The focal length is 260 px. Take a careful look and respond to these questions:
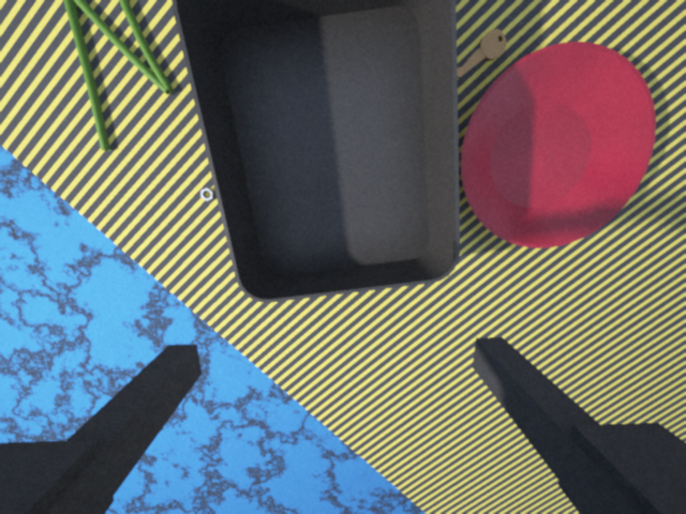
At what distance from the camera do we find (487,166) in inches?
9.04

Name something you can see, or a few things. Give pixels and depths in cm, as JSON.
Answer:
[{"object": "key", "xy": [485, 50], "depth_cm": 21.1}, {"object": "nut", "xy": [204, 194], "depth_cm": 23.6}, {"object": "plate", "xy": [558, 145], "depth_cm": 22.8}, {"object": "bin", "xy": [329, 139], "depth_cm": 22.6}]

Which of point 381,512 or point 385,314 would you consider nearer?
point 385,314

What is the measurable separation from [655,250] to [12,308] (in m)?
1.630

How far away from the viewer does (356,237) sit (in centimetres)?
24.6

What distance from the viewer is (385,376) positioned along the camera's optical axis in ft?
0.940

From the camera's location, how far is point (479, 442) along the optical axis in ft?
1.018

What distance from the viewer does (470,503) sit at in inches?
13.12

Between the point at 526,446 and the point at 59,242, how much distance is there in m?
1.319

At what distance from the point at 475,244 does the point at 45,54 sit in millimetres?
396

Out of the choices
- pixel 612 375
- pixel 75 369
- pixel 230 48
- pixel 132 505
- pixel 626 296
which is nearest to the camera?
pixel 230 48

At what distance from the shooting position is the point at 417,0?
0.626 feet

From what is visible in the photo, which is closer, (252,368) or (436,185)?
(436,185)

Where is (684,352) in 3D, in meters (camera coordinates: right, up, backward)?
(0.368, -0.103, -0.285)

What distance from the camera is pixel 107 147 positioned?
0.224 meters

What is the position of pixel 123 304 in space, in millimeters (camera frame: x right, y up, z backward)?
(-776, -169, -934)

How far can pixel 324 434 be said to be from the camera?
1.082m

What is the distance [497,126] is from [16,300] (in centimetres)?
147.8
